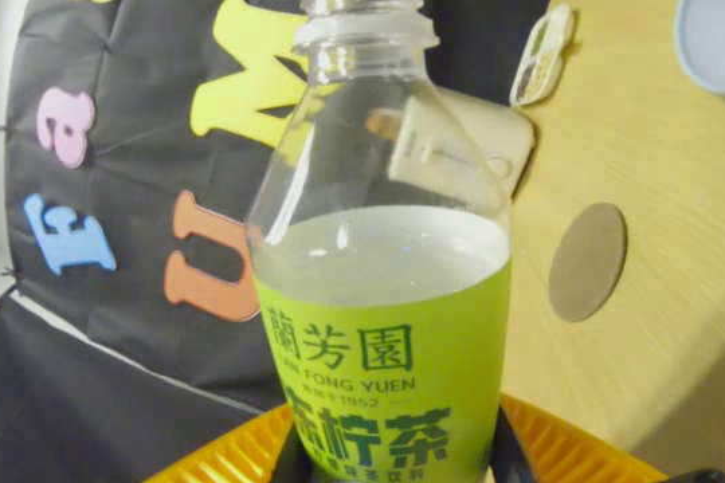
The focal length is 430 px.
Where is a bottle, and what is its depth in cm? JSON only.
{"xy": [380, 209], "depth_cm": 8.2}
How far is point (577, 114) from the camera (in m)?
0.483
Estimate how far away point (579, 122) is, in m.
0.471
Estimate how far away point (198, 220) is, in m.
0.906
